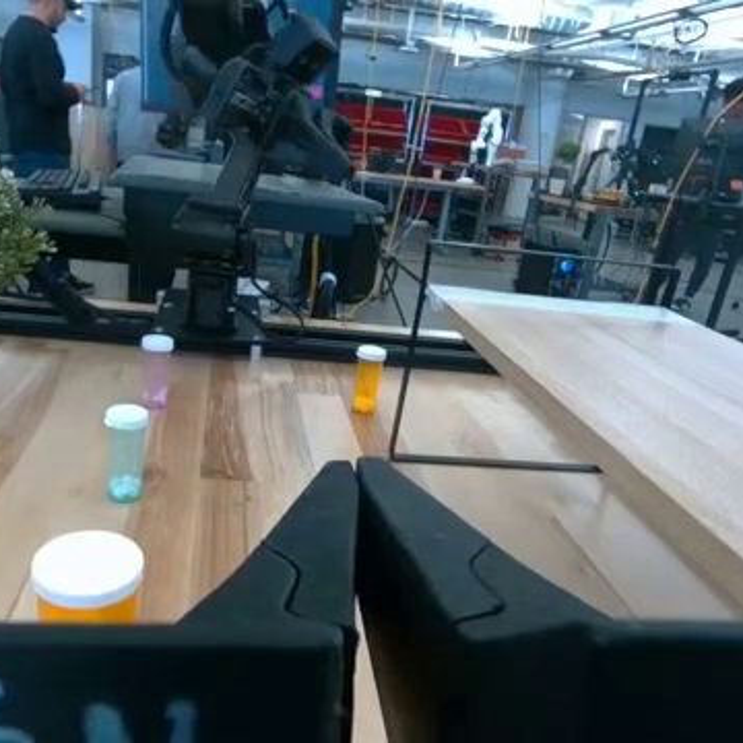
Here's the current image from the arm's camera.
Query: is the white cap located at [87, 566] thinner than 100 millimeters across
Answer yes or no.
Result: yes
